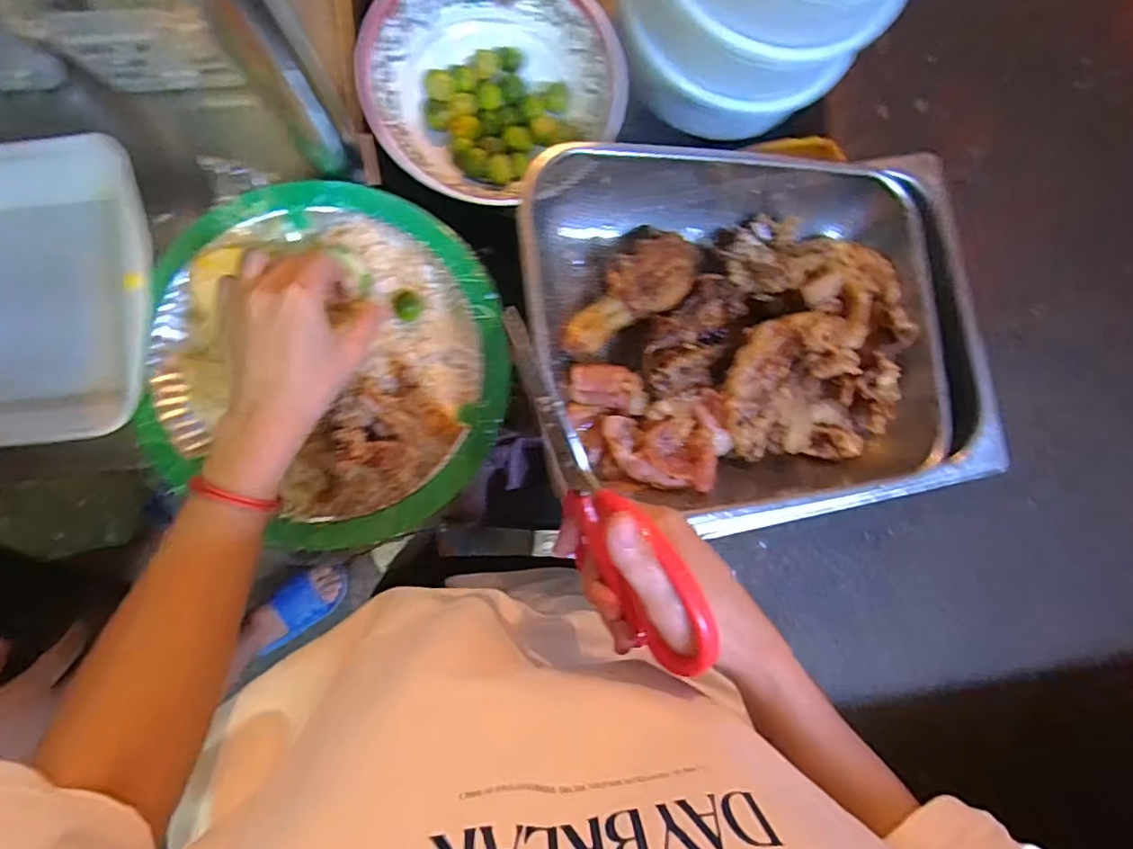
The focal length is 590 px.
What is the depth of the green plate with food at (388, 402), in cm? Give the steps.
Opposite edges: (148, 366), (511, 366)
Real size ≈ 25.6 cm
Size in the image = 511 − 148 = 363 px
Depth = focal length × real size / size in the image = 590 × 25.6 / 363 = 41.6 cm
